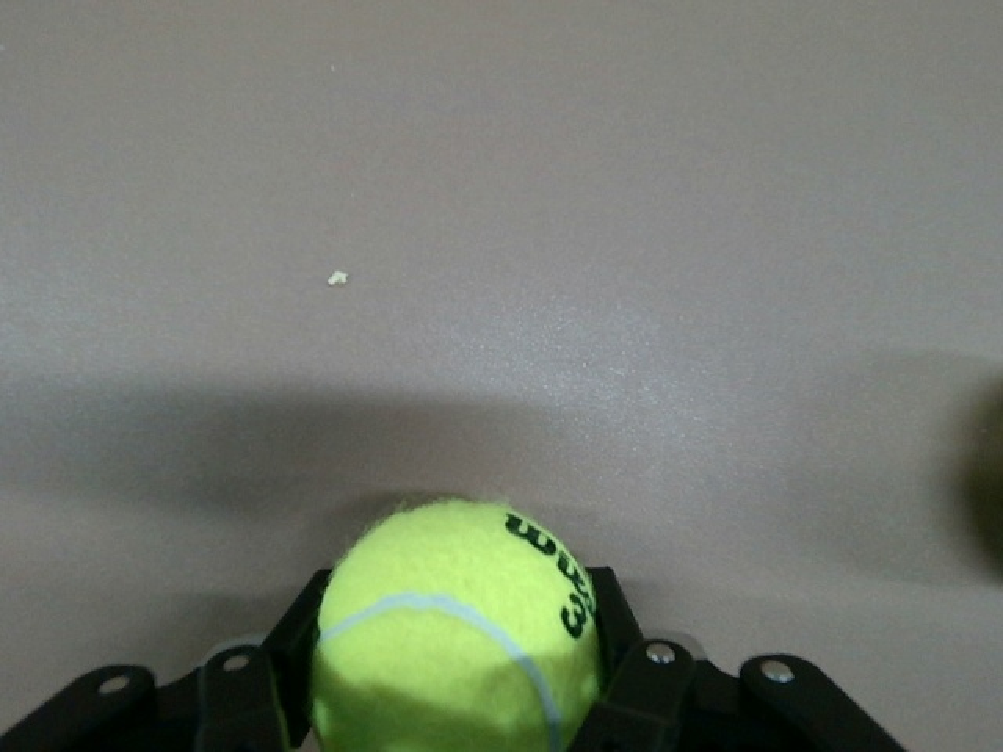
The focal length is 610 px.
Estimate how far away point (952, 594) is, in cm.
17.4
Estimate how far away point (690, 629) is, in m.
0.168
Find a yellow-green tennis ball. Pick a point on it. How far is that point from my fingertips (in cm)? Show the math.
Where the fingertips would meet: at (465, 599), depth: about 16.4 cm
Yellow-green tennis ball: at (458, 643), depth: about 11.3 cm
Ahead = object depth - fingertip depth = 11.3 - 16.4 = -5.1 cm
Right of the fingertips: about 0.2 cm
Down from the fingertips: about -1.0 cm
Total distance = sqrt(ahead^2 + right^2 + down^2) = sqrt((-5.1)^2 + 0.2^2 + (-1.0)^2) = 5.2 cm
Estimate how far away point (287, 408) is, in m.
0.166
